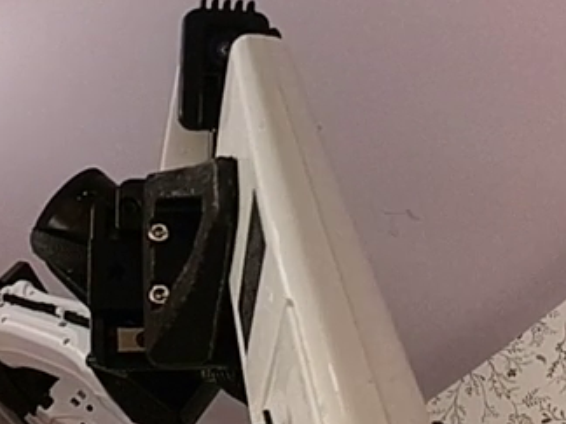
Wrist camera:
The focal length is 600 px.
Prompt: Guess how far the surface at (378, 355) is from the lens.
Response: Approx. 0.083 m.

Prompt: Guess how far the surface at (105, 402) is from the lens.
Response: Approx. 0.509 m.

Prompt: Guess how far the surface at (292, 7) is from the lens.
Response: Approx. 0.646 m.

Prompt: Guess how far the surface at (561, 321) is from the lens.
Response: Approx. 0.664 m.

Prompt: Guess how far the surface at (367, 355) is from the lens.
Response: Approx. 0.083 m.

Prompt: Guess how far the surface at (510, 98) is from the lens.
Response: Approx. 0.690 m.

